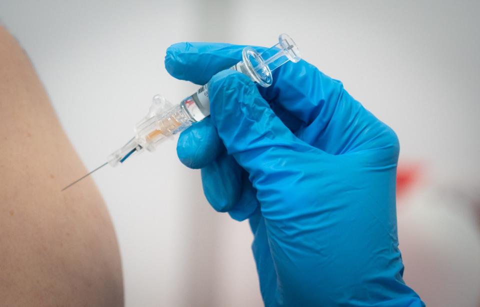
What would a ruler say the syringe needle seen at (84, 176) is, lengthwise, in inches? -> around 1.0 in
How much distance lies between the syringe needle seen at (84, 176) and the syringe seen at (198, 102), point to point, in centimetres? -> around 6.3 cm
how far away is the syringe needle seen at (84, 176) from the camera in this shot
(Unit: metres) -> around 0.188 m
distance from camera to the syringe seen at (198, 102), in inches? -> around 7.0 in
